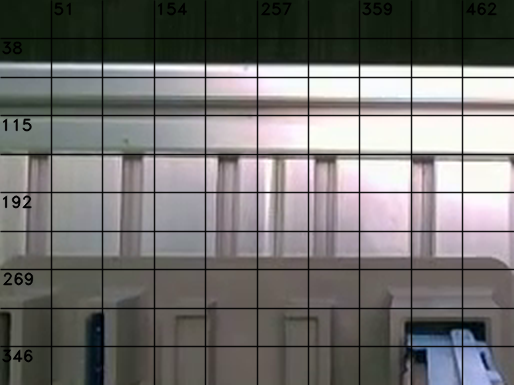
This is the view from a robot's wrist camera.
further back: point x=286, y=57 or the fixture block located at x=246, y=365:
point x=286, y=57
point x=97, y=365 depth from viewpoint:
12.0 in
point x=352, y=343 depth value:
11.9 in
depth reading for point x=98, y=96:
13.0 in
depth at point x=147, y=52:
45.3 in
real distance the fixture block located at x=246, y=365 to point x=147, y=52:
35.1 in
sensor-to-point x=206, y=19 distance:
44.5 in
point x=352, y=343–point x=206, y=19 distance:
34.9 in
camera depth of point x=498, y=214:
12.0 in
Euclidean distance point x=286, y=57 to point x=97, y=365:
33.4 in
